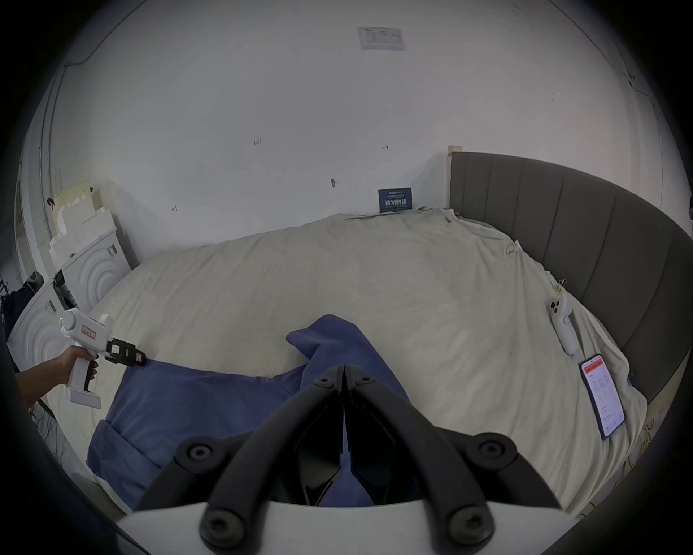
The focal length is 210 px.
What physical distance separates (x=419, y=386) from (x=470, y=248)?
0.44 metres

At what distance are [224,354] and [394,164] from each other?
3.356 feet

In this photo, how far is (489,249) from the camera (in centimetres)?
49.7

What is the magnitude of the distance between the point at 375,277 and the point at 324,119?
31.84 inches

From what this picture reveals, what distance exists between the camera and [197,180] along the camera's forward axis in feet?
2.77

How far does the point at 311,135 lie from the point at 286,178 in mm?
243

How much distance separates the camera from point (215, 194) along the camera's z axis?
0.90 metres

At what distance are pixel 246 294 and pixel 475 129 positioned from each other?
1.31 meters

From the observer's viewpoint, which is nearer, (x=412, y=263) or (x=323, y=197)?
(x=412, y=263)

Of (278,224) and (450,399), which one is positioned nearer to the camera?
(450,399)

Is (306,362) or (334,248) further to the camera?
(334,248)

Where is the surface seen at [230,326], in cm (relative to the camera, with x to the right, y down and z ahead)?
(-25.7, 10.5, 39.7)

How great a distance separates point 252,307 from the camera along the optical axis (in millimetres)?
444

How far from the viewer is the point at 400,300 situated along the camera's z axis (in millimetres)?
405

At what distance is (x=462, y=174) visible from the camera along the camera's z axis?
0.72 meters

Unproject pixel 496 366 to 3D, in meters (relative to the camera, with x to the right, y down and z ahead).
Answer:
(0.233, 0.137, 0.246)

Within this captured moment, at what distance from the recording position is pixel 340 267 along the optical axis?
541 mm

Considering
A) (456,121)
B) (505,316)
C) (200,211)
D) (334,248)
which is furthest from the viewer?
(200,211)

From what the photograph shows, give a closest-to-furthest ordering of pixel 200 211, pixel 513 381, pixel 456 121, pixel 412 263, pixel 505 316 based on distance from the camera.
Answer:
pixel 513 381
pixel 505 316
pixel 412 263
pixel 456 121
pixel 200 211

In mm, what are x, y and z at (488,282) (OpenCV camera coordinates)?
(323, 10, 397)

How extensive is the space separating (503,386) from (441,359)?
11.1 cm

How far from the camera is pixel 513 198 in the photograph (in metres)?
0.46

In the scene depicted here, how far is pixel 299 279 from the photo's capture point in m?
0.52
